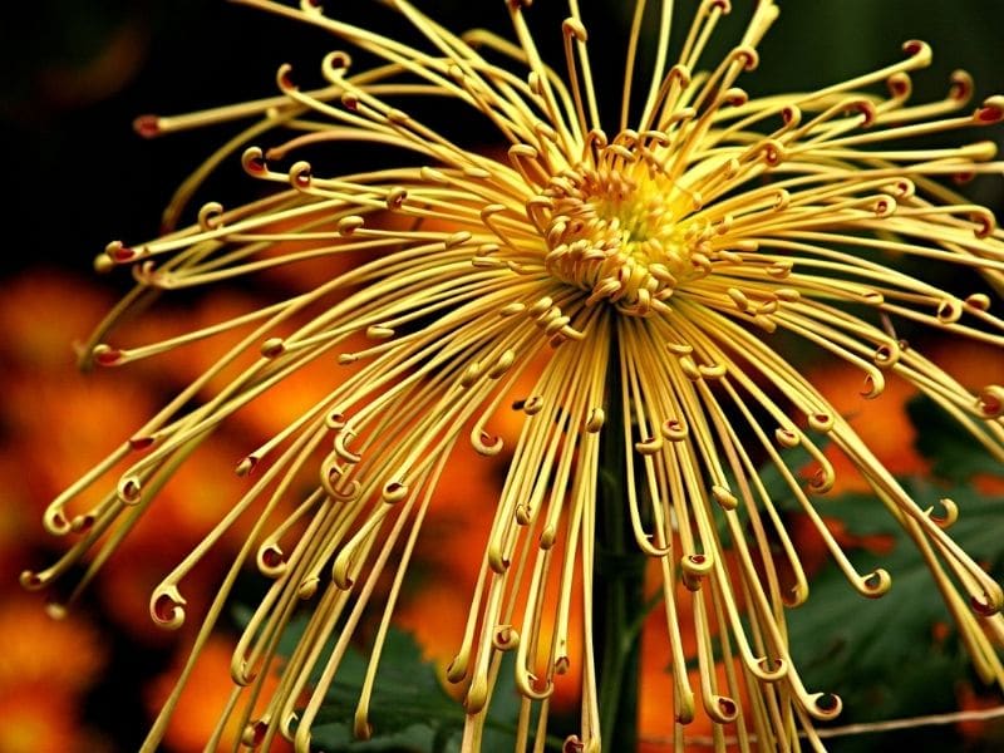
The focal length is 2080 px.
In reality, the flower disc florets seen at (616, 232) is 2.7 centimetres wide.
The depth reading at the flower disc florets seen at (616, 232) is 34.9 centimetres.
